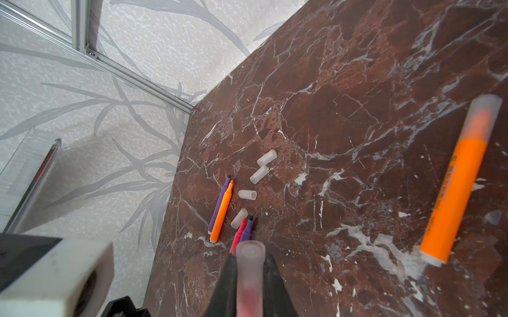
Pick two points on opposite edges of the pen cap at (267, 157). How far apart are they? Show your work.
Physical size ≈ 3.8 cm
Edge pixels: (258, 164), (276, 152)
Size in the image = √((276 − 258)² + (164 − 152)²) = 22 px
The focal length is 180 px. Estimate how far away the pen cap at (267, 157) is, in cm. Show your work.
Depth = focal length × physical size ÷ size in the image = 180 × 3.8 ÷ 22 = 31.1 cm
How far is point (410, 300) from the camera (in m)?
0.149
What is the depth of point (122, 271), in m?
0.581
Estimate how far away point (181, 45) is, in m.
0.563
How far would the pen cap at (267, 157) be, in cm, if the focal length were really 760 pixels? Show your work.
Depth = focal length × physical size ÷ size in the image = 760 × 3.8 ÷ 22 = 131.3 cm
